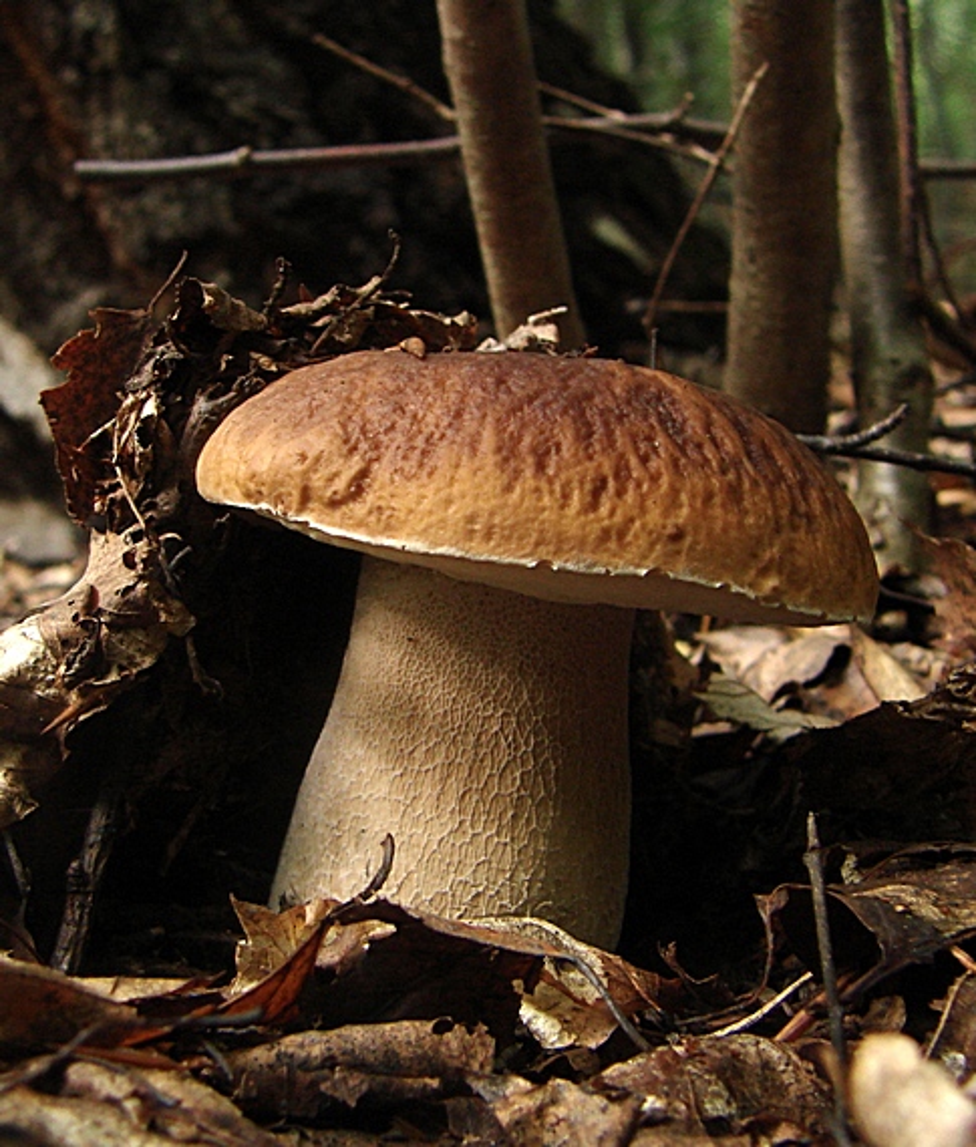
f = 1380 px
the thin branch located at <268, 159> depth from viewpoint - 0.456 meters
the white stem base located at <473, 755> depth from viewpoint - 0.295 meters
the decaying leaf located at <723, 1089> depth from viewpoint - 0.234 meters
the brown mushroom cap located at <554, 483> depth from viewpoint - 0.245 meters
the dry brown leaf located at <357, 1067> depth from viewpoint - 0.234 meters
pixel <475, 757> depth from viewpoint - 0.295 meters
